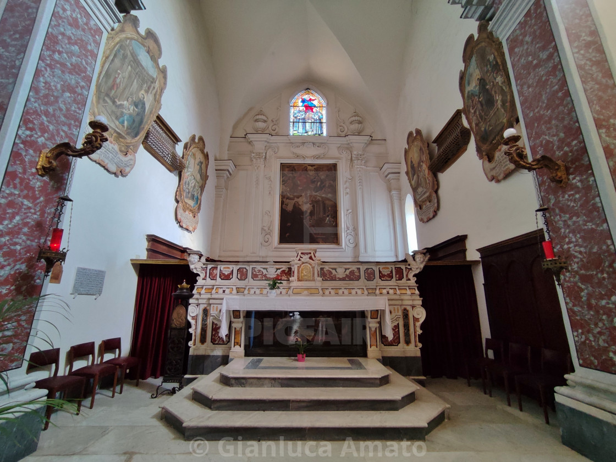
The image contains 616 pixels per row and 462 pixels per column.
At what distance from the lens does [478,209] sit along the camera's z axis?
5.37m

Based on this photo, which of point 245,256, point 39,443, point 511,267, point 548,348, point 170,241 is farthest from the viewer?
point 245,256

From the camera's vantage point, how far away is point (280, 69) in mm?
10641

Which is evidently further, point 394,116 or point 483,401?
point 394,116

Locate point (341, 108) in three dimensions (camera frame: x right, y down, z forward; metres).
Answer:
(1.28, -4.73, 11.42)

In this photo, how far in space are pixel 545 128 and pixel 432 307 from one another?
4029mm

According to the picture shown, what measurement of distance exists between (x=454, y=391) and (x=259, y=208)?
7.52 meters

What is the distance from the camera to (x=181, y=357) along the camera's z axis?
474 centimetres

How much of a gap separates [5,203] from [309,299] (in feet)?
12.7

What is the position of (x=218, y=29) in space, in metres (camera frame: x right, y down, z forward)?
(-2.82, -6.32, 9.30)

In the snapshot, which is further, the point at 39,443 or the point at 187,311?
the point at 187,311

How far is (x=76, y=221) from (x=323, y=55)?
9.47 meters

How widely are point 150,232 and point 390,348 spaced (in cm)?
516

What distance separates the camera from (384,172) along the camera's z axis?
34.0 ft

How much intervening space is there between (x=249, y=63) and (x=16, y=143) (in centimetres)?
886

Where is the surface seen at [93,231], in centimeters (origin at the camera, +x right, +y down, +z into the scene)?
(-324, 1, 446)

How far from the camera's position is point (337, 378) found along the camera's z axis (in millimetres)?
3932

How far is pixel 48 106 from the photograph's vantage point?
110 inches

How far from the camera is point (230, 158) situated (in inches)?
425

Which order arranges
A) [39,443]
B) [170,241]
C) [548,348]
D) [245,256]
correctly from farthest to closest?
[245,256], [170,241], [548,348], [39,443]

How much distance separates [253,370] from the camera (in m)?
4.21

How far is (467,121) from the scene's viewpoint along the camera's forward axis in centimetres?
548

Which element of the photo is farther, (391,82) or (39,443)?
(391,82)
